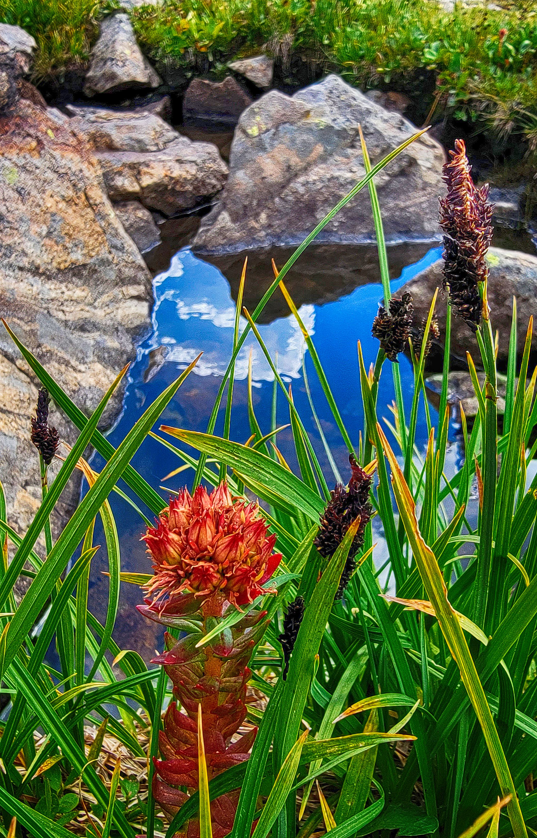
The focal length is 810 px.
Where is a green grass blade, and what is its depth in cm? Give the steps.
Position in the image: (285, 272)
Endpoints: (194, 483), (425, 129)
Size in the image = sqrt((425 - 194)**2 + (483 - 129)**2) = 423 px
Real size ~ 15.0 cm
Distance from the camera = focal length * real size / size in the image = 810 * 15.0 / 423 = 28.7 cm
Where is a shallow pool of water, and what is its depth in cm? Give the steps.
Position in the image: (210, 332)
Endpoints: (90, 607), (361, 248)
Size in the image = sqrt((361 - 90)**2 + (607 - 248)**2) = 450 px
Real size ~ 32.9 cm
Distance from the camera = focal length * real size / size in the image = 810 * 32.9 / 450 = 59.2 cm
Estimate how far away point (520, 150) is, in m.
0.807
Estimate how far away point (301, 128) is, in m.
0.753
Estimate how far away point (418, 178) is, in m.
0.751
